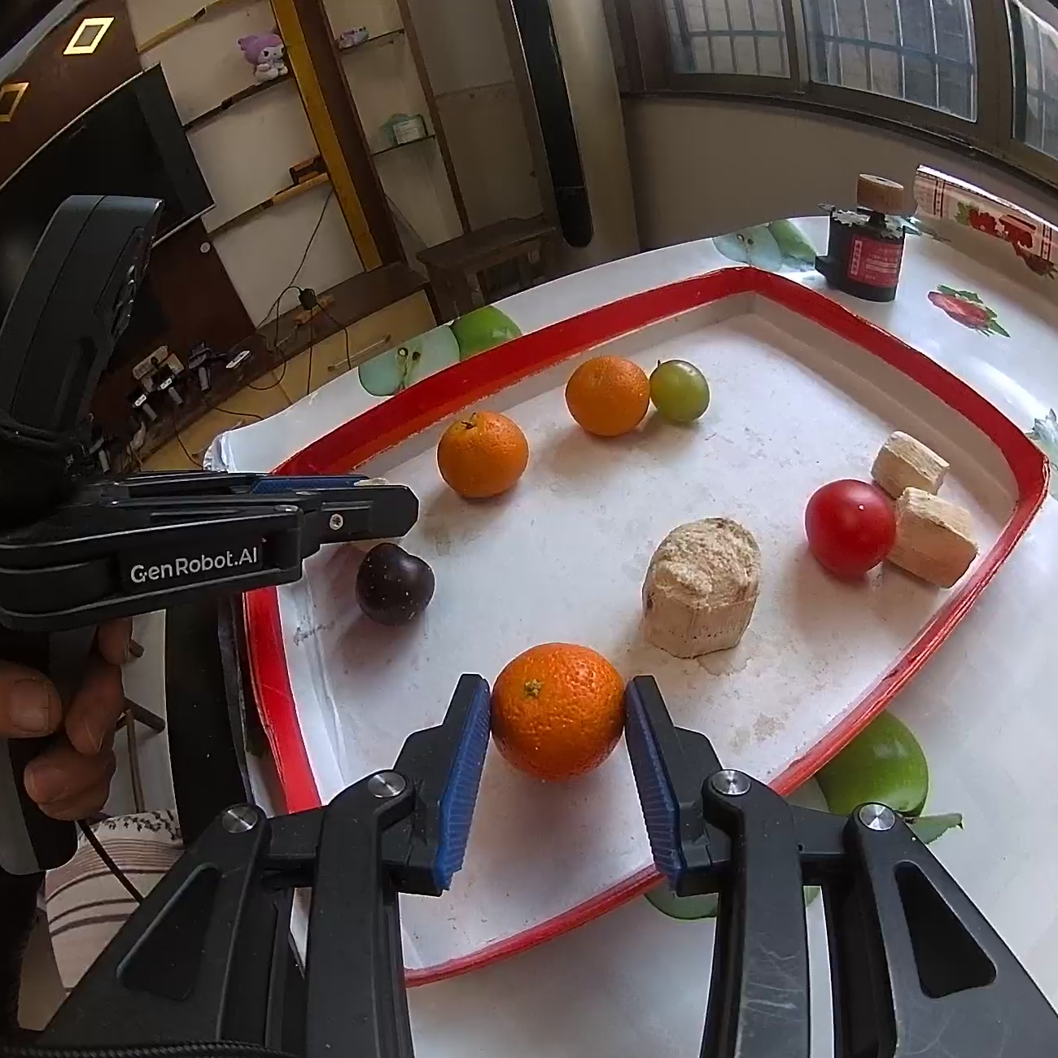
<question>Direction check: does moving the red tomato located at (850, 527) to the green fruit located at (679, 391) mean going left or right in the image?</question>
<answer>Left.</answer>
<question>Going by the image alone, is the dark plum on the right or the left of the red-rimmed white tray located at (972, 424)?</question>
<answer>Left.</answer>
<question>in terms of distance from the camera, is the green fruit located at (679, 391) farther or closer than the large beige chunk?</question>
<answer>Farther.</answer>
